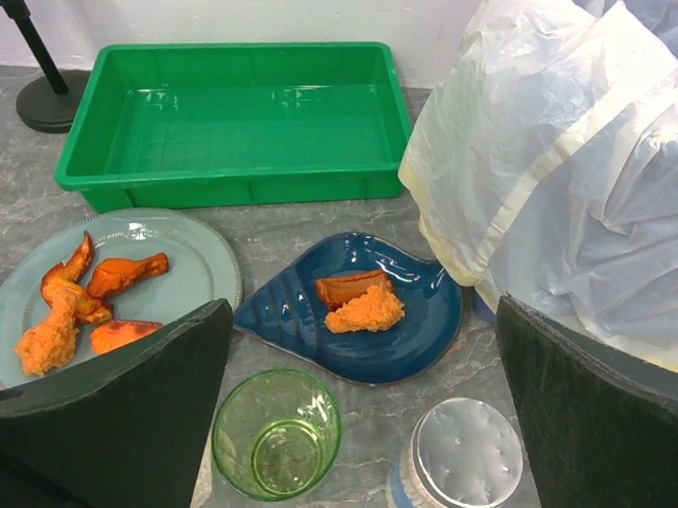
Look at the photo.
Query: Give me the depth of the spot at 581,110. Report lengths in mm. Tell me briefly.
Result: 205 mm.
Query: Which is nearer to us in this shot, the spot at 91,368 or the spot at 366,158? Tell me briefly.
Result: That's the spot at 91,368.
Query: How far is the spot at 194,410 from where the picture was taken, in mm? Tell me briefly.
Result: I'd say 120 mm.
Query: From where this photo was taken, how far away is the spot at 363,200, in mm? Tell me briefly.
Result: Maybe 536 mm.
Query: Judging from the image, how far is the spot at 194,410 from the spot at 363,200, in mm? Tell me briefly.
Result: That's roughly 434 mm.
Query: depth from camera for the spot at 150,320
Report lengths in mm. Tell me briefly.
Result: About 434 mm from the camera.
